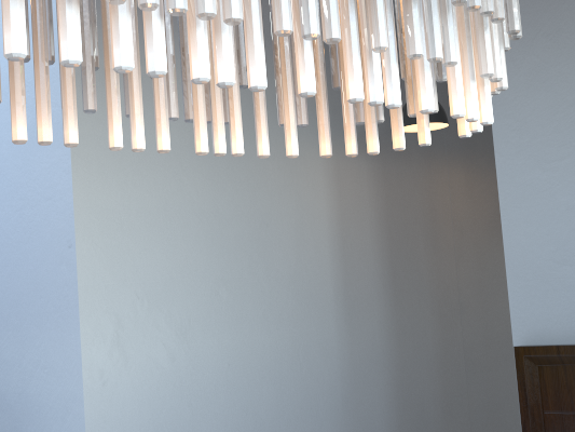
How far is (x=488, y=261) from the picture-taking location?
7.30 metres

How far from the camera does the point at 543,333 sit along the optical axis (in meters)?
4.61

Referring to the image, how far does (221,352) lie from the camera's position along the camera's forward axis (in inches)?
197

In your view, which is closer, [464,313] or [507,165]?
[507,165]

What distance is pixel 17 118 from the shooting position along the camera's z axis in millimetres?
744

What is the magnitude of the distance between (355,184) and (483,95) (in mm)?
5264

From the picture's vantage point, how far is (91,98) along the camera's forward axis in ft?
2.67

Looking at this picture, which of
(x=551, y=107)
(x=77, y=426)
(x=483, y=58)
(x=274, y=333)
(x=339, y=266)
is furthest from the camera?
(x=339, y=266)

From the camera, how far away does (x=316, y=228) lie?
5.72 meters

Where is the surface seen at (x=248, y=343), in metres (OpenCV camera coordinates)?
(-0.21, 0.69, 5.16)

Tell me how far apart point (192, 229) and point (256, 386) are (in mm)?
938

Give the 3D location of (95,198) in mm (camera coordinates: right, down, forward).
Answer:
(-900, -84, 4464)

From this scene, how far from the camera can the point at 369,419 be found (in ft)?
19.4

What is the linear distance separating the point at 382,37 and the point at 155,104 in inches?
10.0

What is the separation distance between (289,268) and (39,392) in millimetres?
1629

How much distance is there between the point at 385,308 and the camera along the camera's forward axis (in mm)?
6185

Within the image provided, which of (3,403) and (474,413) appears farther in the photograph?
(474,413)

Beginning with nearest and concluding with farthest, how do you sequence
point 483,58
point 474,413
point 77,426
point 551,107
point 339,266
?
point 483,58 → point 77,426 → point 551,107 → point 339,266 → point 474,413

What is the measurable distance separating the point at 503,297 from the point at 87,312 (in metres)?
4.01

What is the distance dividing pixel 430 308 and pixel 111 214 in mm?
2835

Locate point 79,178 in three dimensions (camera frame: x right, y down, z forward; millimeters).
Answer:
(-963, -172, 4405)

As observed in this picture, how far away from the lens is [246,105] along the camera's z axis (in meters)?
5.36

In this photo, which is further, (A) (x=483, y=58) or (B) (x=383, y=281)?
(B) (x=383, y=281)
